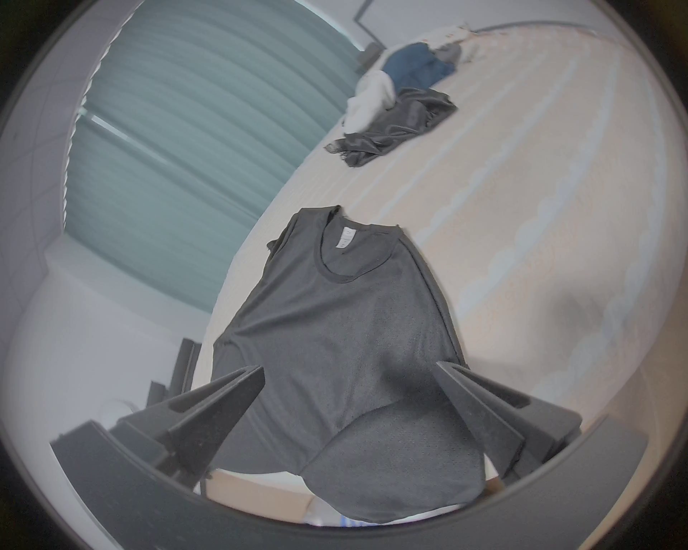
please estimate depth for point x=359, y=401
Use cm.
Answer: Around 13.0 centimetres
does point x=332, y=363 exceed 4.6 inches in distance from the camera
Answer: Yes
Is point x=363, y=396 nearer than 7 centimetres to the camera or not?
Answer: No
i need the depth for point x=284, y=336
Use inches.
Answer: Around 10.1 inches
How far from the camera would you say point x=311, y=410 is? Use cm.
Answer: Around 16.0 centimetres
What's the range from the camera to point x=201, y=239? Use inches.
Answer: Around 63.9 inches
